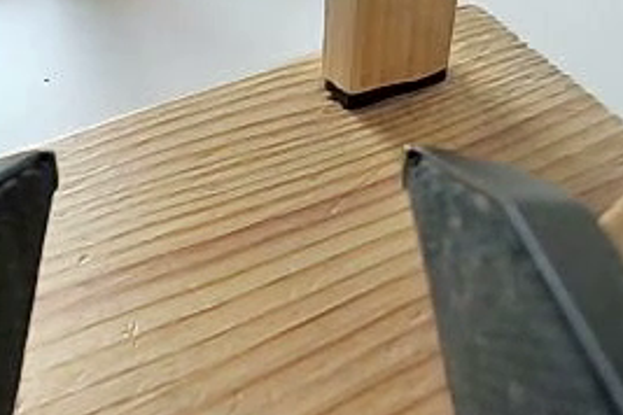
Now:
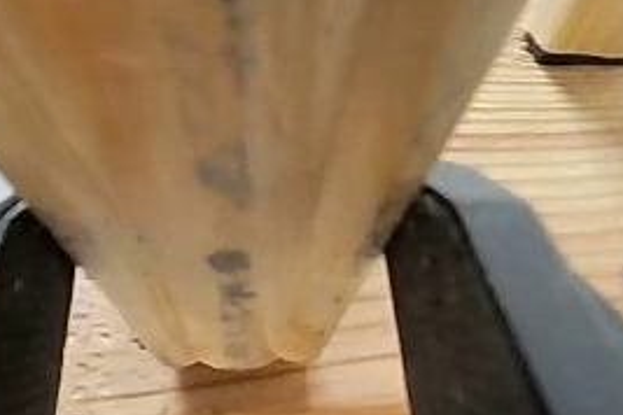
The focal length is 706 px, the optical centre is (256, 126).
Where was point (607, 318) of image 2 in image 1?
on the gripper
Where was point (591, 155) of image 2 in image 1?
hidden
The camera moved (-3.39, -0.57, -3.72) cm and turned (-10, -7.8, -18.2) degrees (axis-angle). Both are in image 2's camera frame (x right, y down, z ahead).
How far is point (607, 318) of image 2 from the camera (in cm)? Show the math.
Match in image 1: it moves with the camera, so can't triangulate
Depth by eye ≈ 6.2 cm
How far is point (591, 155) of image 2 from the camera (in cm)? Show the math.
Match in image 1: hidden, so can't triangulate
Depth by eye ≈ 21.3 cm
